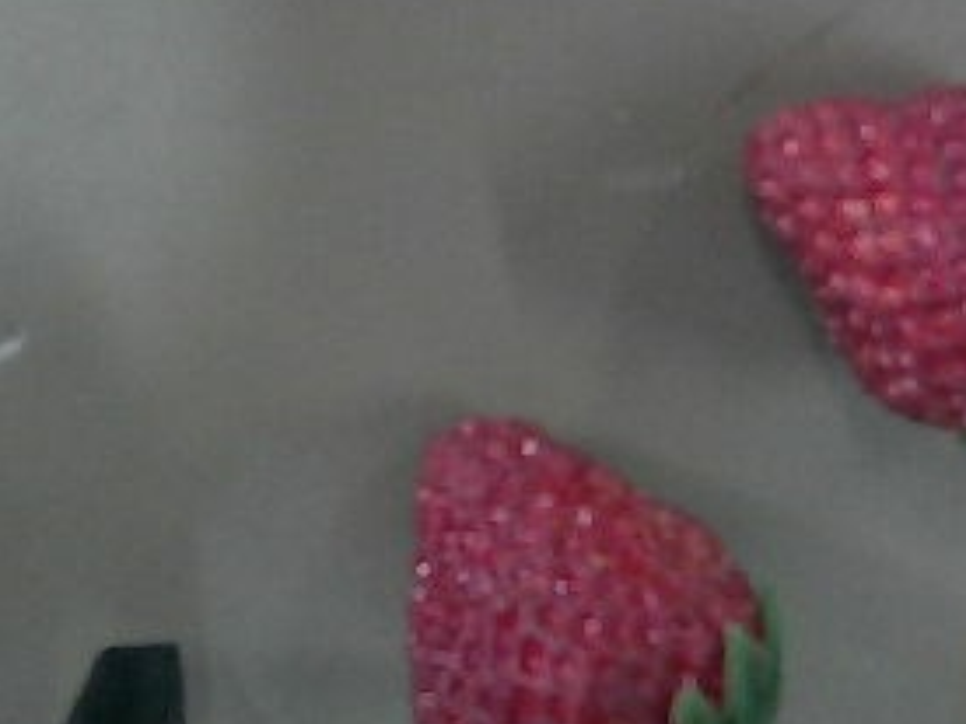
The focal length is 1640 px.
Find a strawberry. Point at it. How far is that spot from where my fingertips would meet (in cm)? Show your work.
Where the fingertips would meet: pixel (586, 706), depth ≈ 15.9 cm
Strawberry: pixel (593, 645), depth ≈ 13.4 cm
Ahead = object depth - fingertip depth = 13.4 - 15.9 = -2.5 cm
Right of the fingertips ≈ -0.1 cm
Down from the fingertips ≈ -1.1 cm
Distance = √(ahead² + right² + down²) = √((-2.5)² + (-0.1)² + (-1.1)²) = 2.7 cm
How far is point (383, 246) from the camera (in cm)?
14.1
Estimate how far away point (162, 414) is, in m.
0.142
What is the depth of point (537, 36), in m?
0.137
